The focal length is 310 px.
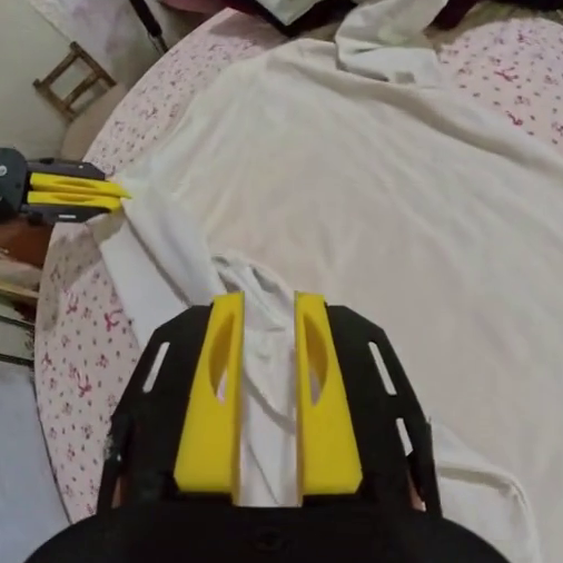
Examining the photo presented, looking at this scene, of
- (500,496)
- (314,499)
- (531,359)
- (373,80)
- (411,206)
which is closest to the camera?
(314,499)

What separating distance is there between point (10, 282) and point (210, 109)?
2.383 feet

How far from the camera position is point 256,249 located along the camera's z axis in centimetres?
25.5

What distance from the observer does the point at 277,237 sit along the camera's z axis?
253 millimetres

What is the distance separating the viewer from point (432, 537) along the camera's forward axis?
4.1 centimetres

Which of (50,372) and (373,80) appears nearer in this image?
(373,80)

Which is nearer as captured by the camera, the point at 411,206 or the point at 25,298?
the point at 411,206

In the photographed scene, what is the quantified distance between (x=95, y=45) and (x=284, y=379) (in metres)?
1.64

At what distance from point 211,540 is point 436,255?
0.692ft

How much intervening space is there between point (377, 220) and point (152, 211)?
0.715 ft

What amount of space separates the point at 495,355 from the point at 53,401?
17.19 inches

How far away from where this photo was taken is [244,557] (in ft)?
0.13

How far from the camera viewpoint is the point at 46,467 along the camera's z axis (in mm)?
261

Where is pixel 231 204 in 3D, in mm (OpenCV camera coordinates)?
(-46, -73, 285)

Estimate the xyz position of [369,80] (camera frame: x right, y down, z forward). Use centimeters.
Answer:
(8.6, -19.2, 25.9)

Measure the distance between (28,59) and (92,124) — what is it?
47.4 centimetres

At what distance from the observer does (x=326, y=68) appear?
29.2cm

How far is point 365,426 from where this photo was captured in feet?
0.23

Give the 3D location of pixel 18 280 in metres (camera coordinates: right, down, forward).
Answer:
(-0.720, -0.011, 0.670)

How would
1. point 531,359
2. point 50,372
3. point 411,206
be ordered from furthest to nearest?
point 50,372 → point 411,206 → point 531,359

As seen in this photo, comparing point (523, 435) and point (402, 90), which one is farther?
point (402, 90)

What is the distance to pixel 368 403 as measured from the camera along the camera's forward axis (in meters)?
0.07

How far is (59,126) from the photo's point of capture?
118.5 centimetres
